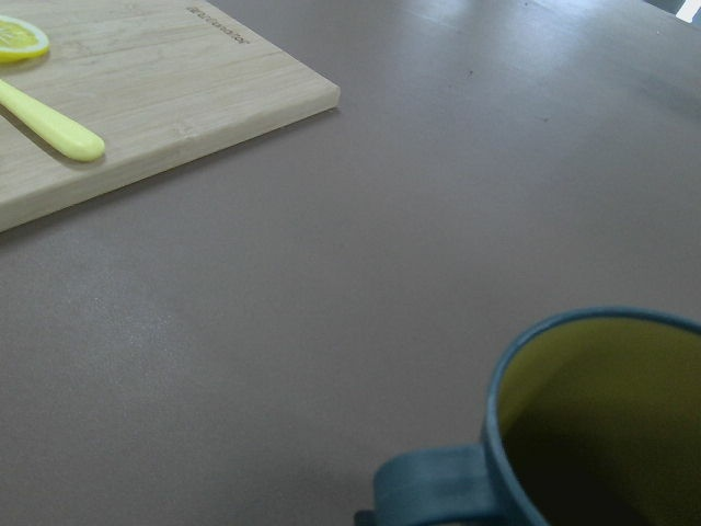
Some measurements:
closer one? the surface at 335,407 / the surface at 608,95 Closer: the surface at 335,407
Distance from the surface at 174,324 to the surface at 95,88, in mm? I get 179 mm.
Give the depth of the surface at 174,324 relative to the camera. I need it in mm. About 233 mm from the camera.
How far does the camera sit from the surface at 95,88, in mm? I'd estimate 316 mm.
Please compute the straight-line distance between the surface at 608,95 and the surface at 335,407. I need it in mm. About 544 mm apart.
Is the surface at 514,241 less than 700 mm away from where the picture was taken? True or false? true
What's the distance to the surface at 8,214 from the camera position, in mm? Roughly 239 mm from the viewpoint.
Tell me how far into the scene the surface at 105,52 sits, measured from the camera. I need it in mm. Looks like 350 mm.
